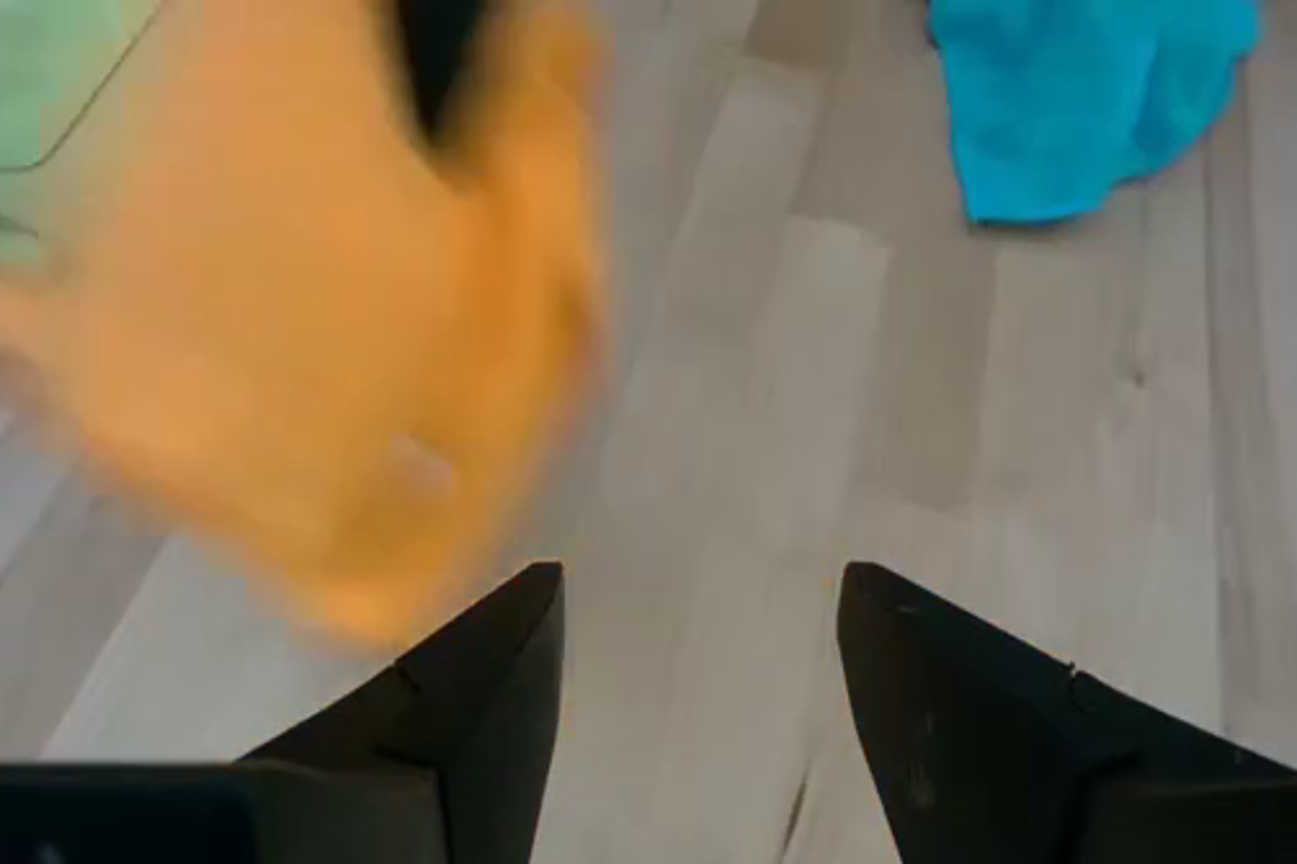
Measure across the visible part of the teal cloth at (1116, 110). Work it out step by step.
Physical size ≈ 13.1 cm
Endpoints: (950, 110), (1220, 110)
Size in pixels = 1220 - 950 = 270 px
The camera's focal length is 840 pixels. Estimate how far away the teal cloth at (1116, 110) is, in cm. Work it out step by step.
Distance = focal length × physical size / size in pixels = 840 × 13.1 / 270 = 40.8 cm
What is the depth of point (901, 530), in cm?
31.6
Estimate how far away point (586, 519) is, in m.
0.313
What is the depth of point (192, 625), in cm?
28.9
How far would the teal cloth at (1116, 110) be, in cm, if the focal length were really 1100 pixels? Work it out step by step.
Distance = focal length × physical size / size in pixels = 1100 × 13.1 / 270 = 53.4 cm
